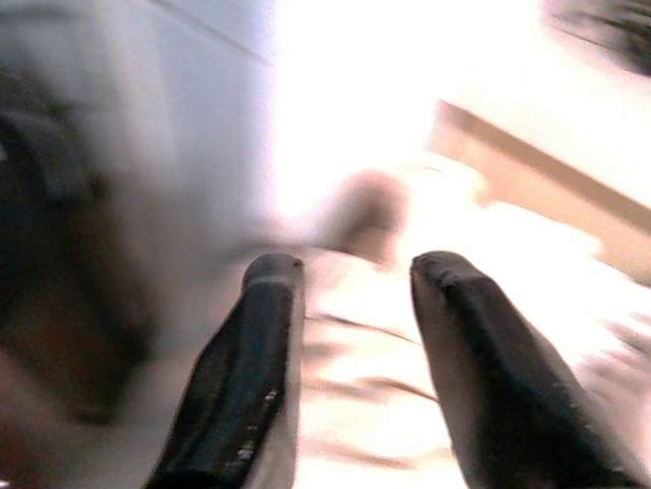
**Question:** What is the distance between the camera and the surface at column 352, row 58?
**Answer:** The camera depth at the surface at column 352, row 58 is 22.4 centimeters.

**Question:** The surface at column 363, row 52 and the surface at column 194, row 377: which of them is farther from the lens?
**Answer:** For the surface at column 363, row 52 versus the surface at column 194, row 377, the deeper object is the surface at column 363, row 52.

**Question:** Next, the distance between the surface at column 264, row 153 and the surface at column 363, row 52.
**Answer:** From the surface at column 264, row 153 to the surface at column 363, row 52 it is 7.9 centimeters.

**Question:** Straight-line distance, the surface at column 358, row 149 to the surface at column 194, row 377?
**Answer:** The distance of the surface at column 358, row 149 from the surface at column 194, row 377 is about 25.0 centimeters.

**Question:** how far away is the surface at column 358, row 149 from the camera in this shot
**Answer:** From the viewpoint of this photo, the surface at column 358, row 149 is 29.5 centimeters away.

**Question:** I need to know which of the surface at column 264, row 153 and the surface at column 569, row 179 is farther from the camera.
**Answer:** Comparing the surface at column 264, row 153 with the surface at column 569, row 179, the object at greater depth is the surface at column 569, row 179.

